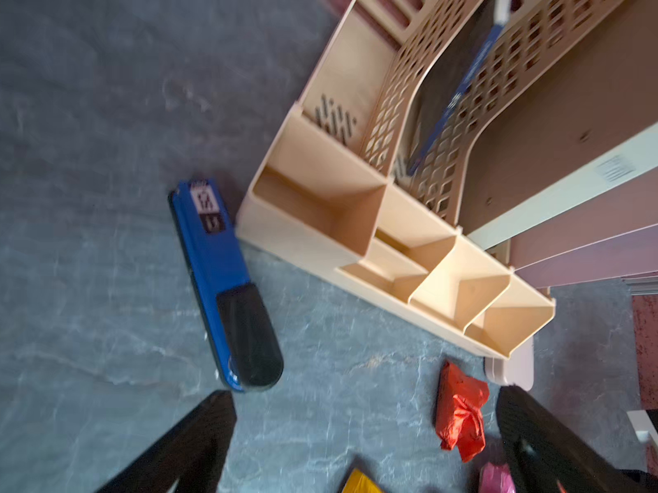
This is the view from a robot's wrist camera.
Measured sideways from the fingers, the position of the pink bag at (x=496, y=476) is fifteen centimetres to the right.
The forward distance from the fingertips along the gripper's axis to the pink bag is eleven centimetres.
